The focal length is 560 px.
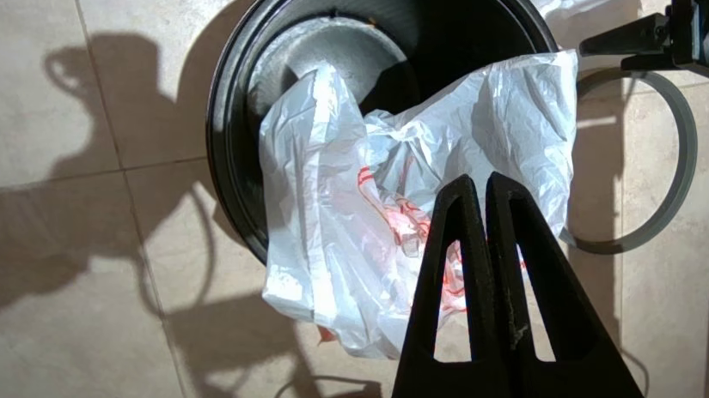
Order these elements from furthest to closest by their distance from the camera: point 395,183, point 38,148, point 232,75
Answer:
point 38,148 > point 395,183 > point 232,75

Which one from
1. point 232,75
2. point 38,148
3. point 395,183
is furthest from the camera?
point 38,148

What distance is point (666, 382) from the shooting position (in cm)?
83.7

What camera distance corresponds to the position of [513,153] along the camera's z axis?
40.7cm

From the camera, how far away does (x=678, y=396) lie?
33.37 inches

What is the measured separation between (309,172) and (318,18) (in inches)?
10.58

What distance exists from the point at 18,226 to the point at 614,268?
2.397 ft

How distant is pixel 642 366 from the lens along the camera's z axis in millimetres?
822

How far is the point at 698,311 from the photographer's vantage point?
804mm

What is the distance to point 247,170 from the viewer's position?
404mm

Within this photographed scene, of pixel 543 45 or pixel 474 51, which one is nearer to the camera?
pixel 543 45

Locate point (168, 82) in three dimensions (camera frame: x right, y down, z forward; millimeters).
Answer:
(-188, -119, 609)

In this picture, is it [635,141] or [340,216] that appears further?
[635,141]

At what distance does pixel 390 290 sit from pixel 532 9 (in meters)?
0.221

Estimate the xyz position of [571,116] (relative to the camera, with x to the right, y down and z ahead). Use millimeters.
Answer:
(155, -60, 386)

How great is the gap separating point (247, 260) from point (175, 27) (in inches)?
10.24

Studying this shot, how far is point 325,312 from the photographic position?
0.383 meters

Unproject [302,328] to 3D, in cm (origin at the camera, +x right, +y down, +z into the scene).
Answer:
(-6.2, 16.2, 70.6)

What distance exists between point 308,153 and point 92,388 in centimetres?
45.3

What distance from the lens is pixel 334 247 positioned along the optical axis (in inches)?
15.34

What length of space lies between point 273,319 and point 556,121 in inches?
17.38

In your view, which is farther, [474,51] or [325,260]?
[474,51]

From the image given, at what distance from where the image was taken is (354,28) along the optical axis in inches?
24.27
